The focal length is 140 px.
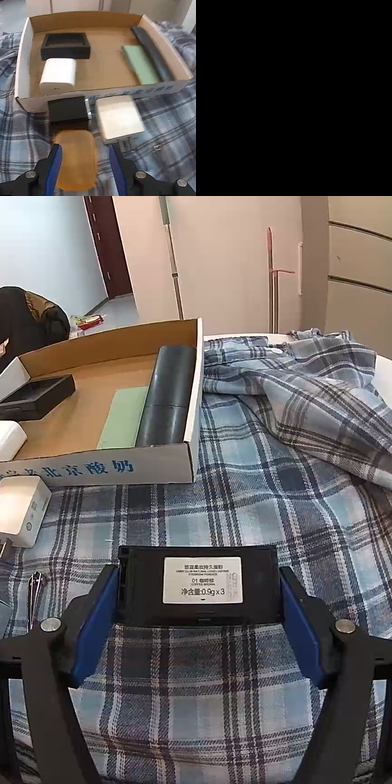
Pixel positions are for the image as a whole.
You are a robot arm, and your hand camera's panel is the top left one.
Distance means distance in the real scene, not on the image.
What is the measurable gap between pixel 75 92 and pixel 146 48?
163 millimetres

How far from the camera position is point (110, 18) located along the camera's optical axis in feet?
0.846

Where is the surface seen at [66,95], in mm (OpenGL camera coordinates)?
(-31, 2, -139)

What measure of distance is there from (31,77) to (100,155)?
141 mm

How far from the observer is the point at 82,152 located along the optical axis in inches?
4.75

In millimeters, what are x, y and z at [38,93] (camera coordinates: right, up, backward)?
(-78, 8, -173)

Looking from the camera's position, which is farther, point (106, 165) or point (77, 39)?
point (77, 39)

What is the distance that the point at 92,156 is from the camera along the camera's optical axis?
0.397 feet

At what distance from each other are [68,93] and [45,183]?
9.0 cm

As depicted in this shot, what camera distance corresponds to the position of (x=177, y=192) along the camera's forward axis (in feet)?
0.174

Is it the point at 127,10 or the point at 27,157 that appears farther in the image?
the point at 127,10

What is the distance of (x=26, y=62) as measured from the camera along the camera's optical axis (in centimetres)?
17.7

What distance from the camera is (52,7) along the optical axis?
1239mm

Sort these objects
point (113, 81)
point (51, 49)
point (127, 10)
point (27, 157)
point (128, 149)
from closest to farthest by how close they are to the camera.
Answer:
point (27, 157), point (128, 149), point (51, 49), point (113, 81), point (127, 10)

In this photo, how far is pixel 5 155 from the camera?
0.124 m

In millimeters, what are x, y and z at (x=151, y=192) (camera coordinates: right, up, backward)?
(28, -46, -56)

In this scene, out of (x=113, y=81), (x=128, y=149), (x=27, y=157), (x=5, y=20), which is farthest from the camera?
(x=5, y=20)

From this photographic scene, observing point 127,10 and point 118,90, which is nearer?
point 118,90

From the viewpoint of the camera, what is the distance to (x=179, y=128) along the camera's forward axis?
17.6 centimetres

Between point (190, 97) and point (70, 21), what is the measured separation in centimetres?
26.1

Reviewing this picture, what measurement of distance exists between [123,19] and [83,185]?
0.301m

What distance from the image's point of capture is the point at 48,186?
0.064 meters

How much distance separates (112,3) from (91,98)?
1.617 metres
